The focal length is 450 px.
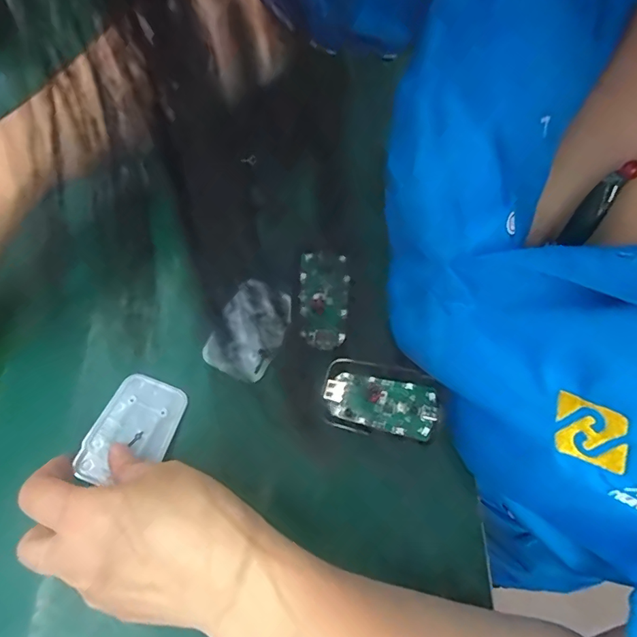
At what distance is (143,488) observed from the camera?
18.1 cm

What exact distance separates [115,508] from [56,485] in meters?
0.039

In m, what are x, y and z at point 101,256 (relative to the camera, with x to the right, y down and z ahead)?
(-0.164, -0.046, 0.329)

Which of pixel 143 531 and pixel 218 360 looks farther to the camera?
pixel 218 360

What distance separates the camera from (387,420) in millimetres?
268

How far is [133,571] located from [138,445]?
94 millimetres

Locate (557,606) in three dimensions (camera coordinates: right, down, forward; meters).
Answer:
(0.101, 0.124, 0.199)

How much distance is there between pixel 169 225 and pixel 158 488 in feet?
0.727

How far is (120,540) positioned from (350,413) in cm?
14.5

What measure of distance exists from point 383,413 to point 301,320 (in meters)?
0.078

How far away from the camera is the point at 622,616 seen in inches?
7.26

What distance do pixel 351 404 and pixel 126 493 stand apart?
0.456 ft

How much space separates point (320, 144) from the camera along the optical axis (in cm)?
33.5

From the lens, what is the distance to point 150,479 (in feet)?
0.613

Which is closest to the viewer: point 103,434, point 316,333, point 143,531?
point 143,531

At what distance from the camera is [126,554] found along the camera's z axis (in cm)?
16.6

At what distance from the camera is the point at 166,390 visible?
10.81 inches

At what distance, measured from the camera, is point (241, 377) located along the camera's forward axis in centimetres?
29.0

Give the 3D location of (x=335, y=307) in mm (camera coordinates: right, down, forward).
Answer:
(10, -6, 296)

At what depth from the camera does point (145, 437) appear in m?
0.255

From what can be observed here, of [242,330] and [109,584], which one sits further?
[242,330]

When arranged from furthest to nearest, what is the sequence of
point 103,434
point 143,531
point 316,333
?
point 316,333
point 103,434
point 143,531

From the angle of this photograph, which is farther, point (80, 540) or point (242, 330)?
point (242, 330)
